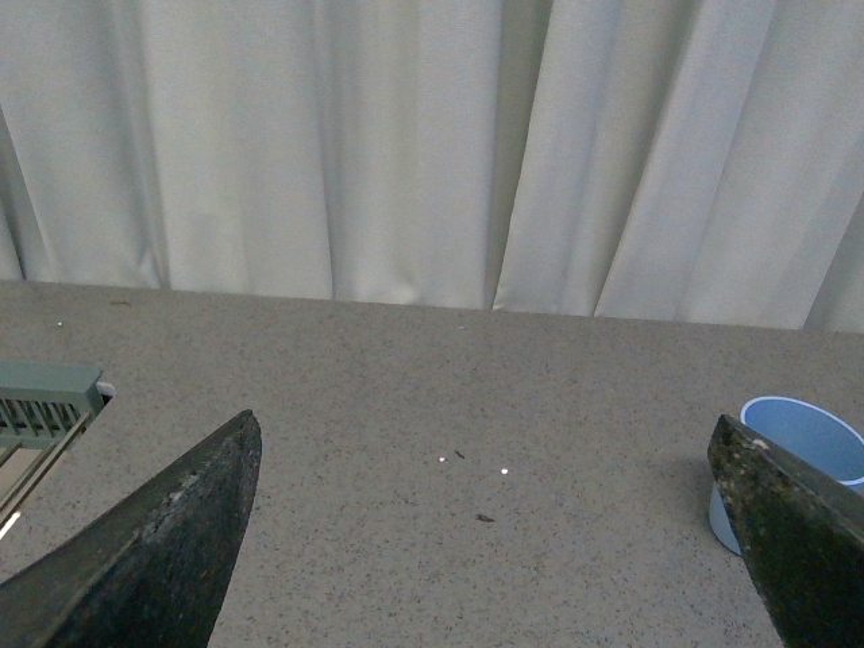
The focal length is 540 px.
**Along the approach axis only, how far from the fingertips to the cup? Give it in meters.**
0.219

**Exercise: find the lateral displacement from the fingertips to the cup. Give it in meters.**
0.258 right

